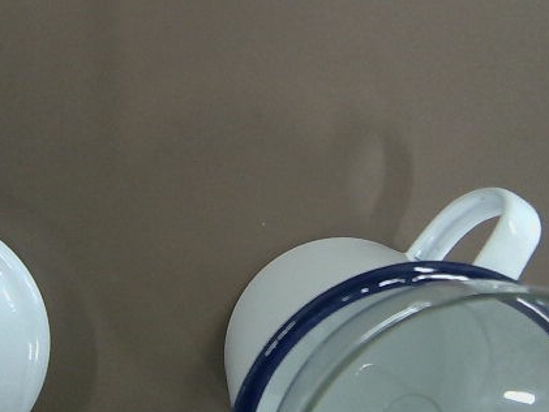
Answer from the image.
(1) need distance the spot at (230, 250) to the spot at (151, 211)
Measure in centimetres. Leave out the unit.
Solution: 3.7
(2) need distance the spot at (176, 4) to the spot at (151, 370)
Measure in centimetres. Leave out the unit.
Solution: 15.6
(3) need distance the spot at (434, 297) to the spot at (181, 406)
Measure in centimetres. Leave out the unit.
Solution: 13.7
